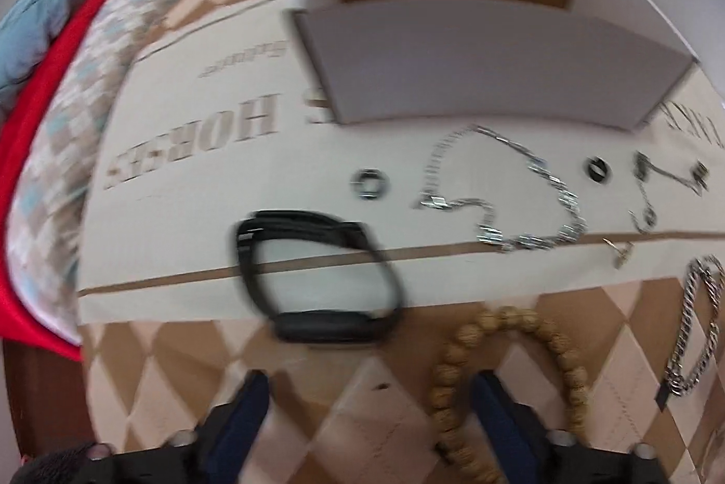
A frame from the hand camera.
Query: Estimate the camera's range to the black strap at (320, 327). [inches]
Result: 4.3 inches.
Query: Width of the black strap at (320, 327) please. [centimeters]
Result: 6.8 centimeters.
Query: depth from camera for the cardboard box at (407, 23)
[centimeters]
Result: 8.2 centimeters.
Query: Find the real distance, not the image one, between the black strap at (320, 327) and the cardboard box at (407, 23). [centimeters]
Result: 11.1 centimeters.
